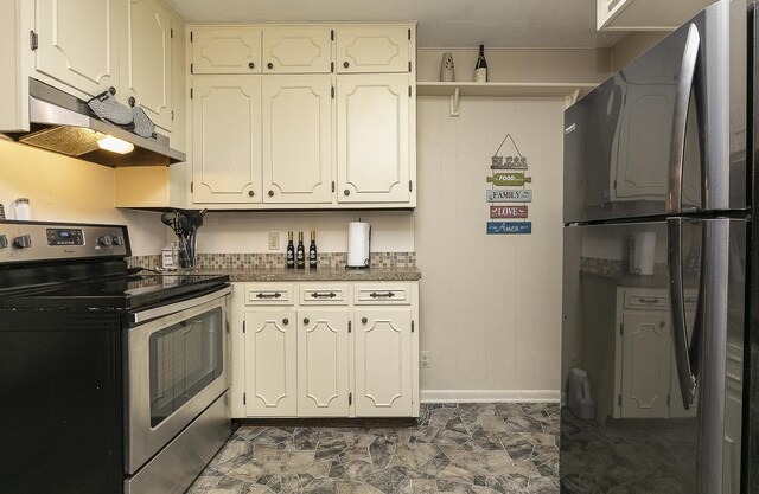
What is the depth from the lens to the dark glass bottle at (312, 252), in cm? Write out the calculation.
Opposite edges: (313, 231), (313, 269)
Actual span parallel to the image plane ~ 26.0 cm
Span in pixels = 269 - 231 = 38 px
Focal length ~ 400 px
Distance = focal length * actual span / span in pixels = 400 * 26.0 / 38 = 273.7 cm
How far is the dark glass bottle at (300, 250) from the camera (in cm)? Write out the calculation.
Opposite edges: (300, 231), (300, 269)
Actual span parallel to the image plane ~ 25.9 cm
Span in pixels = 269 - 231 = 38 px
Distance = focal length * actual span / span in pixels = 400 * 25.9 / 38 = 272.6 cm
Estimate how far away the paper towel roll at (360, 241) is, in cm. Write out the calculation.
Opposite edges: (360, 220), (358, 268)
Actual span parallel to the image plane ~ 31.4 cm
Span in pixels = sqrt((360 - 358)**2 + (268 - 220)**2) = 48 px
Distance = focal length * actual span / span in pixels = 400 * 31.4 / 48 = 261.7 cm
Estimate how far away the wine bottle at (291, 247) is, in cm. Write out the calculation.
Opposite edges: (290, 231), (290, 269)
Actual span parallel to the image plane ~ 25.9 cm
Span in pixels = 269 - 231 = 38 px
Distance = focal length * actual span / span in pixels = 400 * 25.9 / 38 = 272.6 cm
